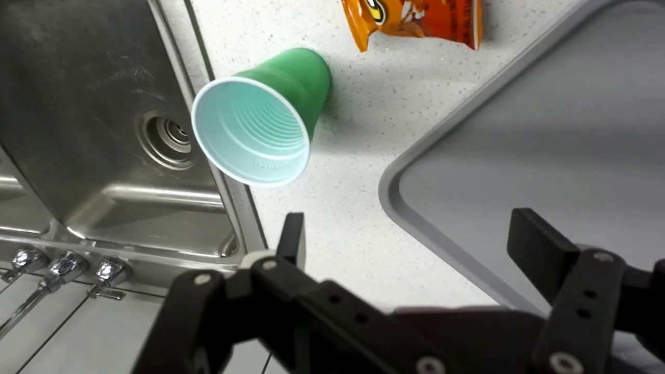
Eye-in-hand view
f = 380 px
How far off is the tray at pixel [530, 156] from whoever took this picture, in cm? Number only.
34.1
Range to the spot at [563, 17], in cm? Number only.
27.7
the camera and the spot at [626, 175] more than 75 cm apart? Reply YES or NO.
NO
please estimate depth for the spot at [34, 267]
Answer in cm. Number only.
74.7
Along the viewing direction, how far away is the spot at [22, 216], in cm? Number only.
74.8
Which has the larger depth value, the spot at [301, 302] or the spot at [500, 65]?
spot at [500, 65]
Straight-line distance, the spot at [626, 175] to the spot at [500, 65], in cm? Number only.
14.6
